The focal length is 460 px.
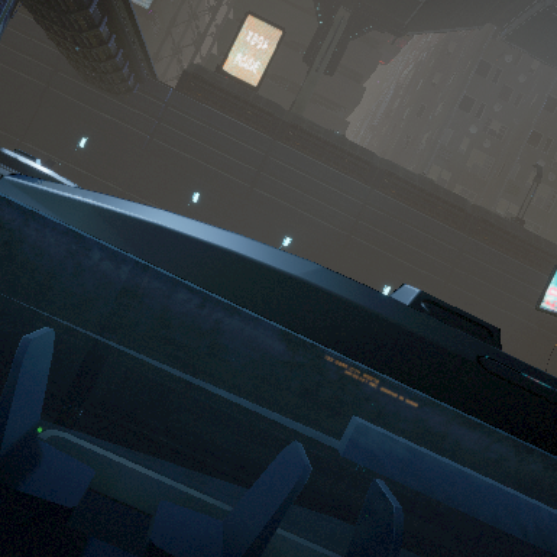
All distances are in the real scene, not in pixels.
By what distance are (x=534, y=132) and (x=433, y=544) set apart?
3572cm

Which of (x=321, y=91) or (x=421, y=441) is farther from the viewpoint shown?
(x=321, y=91)

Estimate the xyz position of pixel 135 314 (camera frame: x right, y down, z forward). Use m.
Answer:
(-2.31, 0.56, 7.28)

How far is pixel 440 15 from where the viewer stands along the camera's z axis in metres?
28.9

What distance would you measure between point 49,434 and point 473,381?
2477 millimetres

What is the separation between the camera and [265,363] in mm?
9134

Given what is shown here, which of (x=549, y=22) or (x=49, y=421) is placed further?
(x=549, y=22)

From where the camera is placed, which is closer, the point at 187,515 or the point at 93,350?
the point at 187,515

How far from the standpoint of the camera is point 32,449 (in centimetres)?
257

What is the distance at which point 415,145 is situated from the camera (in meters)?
40.2

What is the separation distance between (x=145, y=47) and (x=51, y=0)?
6340mm

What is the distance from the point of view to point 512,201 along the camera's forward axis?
122 ft

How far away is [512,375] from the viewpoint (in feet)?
5.90

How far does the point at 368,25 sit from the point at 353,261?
50.3 ft

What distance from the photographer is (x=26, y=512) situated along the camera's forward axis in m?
2.55

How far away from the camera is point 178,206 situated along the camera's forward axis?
2451 cm

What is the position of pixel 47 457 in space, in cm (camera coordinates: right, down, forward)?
(-131, 101, 256)

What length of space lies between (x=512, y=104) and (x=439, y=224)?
19.3 metres

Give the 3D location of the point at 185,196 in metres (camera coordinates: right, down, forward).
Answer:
(-5.06, -4.50, 24.53)

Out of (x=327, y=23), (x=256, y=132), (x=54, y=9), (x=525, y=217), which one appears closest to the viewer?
(x=54, y=9)

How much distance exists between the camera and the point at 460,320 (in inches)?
77.5

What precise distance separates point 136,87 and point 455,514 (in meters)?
22.4

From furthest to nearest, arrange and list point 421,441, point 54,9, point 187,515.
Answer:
point 54,9 → point 421,441 → point 187,515
